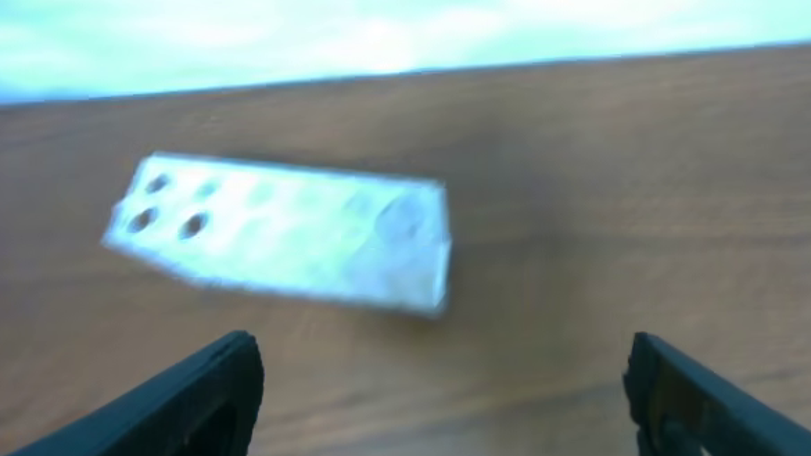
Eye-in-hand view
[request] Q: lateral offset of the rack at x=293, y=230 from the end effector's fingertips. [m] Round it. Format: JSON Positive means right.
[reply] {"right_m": -0.09}
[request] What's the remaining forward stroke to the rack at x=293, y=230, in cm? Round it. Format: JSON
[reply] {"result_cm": 13}
